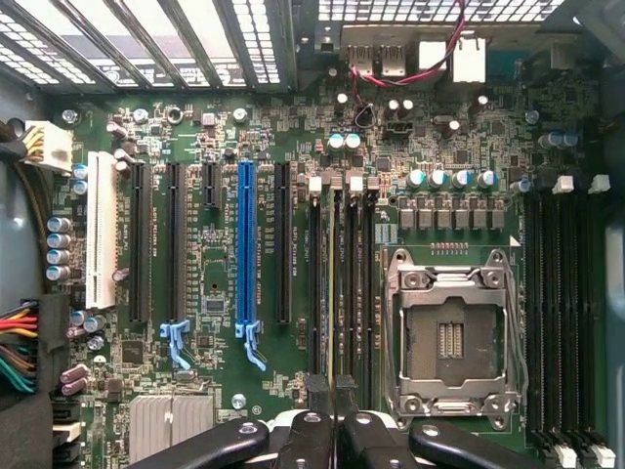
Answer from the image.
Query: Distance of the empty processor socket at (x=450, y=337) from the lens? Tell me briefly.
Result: Roughly 0.220 m from the viewpoint.
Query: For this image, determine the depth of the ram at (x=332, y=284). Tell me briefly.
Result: Depth: 0.220 m.
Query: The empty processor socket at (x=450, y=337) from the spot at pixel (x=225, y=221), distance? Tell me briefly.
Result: About 0.146 m.
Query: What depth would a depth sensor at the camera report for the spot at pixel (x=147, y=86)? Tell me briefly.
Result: Looks like 0.219 m.
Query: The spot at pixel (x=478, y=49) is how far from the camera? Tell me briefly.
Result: It's 0.196 m away.
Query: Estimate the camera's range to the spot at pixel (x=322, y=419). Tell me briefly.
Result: Estimated at 0.100 m.
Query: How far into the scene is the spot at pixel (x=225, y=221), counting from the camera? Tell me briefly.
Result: Looks like 0.224 m.
